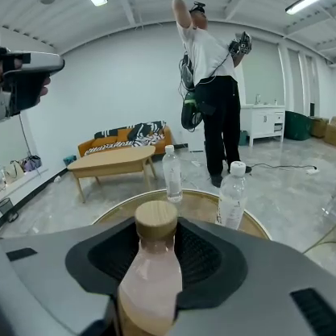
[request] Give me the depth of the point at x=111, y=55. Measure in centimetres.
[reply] 175.3cm
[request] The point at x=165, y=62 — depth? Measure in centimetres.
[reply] 192.2cm
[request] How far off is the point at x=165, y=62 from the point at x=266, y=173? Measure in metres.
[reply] 2.566m
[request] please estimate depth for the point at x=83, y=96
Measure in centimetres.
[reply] 203.4cm
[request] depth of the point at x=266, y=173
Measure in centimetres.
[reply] 132.3cm
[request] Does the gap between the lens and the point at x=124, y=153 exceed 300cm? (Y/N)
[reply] N
